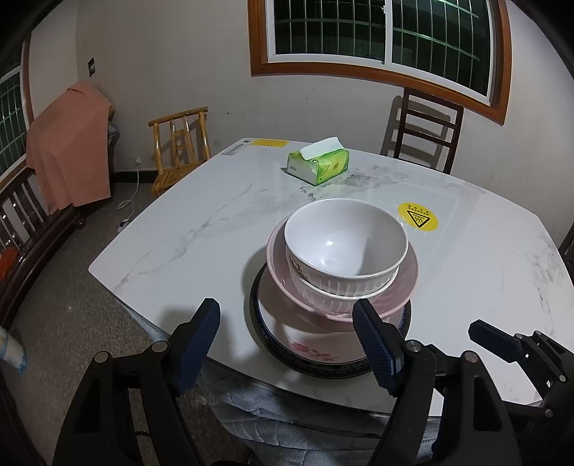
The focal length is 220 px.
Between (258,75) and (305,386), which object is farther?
(258,75)

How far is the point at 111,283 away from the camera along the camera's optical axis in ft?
0.98

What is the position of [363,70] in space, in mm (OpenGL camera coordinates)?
(400, 896, -831)

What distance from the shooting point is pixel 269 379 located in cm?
20.8

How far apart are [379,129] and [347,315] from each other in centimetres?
121.4

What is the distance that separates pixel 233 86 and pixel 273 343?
142.0cm

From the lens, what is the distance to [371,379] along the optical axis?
0.20m

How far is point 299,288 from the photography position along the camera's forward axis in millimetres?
193

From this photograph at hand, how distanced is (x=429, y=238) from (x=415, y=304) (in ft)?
0.53

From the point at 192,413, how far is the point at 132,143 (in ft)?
7.15

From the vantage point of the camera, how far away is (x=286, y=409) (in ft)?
0.70

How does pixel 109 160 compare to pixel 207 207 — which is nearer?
pixel 207 207

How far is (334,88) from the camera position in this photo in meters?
0.96

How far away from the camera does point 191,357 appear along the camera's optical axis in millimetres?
74

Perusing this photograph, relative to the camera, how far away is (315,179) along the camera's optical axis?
47.6cm

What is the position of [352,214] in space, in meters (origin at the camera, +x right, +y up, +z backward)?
(0.075, 0.032, -0.238)

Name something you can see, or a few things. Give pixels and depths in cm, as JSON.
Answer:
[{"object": "white marble-patterned table", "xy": [201, 229], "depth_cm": 39.3}, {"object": "dark-rimmed plate", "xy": [308, 355], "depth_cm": 19.4}, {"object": "pink bowl", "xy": [401, 283], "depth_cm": 18.8}, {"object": "white bowl", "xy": [344, 243], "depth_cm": 24.5}, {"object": "green tissue pack", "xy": [319, 163], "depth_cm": 46.8}, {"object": "yellow warning sticker", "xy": [418, 220], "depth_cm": 39.9}]

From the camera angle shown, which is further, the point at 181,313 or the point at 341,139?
the point at 341,139
